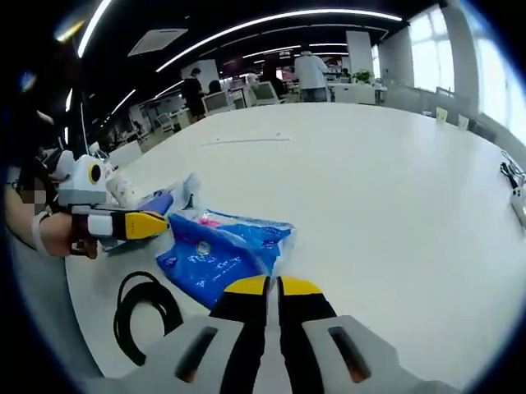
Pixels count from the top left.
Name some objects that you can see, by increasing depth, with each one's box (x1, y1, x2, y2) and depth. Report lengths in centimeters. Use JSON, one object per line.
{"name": "blue plastic package", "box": [157, 211, 293, 309], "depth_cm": 15.9}
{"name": "green potted plant", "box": [353, 69, 373, 84], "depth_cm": 230.4}
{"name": "office chair", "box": [252, 81, 285, 106], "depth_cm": 232.8}
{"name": "office chair", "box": [201, 92, 235, 116], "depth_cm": 243.6}
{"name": "office chair", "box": [154, 113, 173, 133], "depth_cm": 378.6}

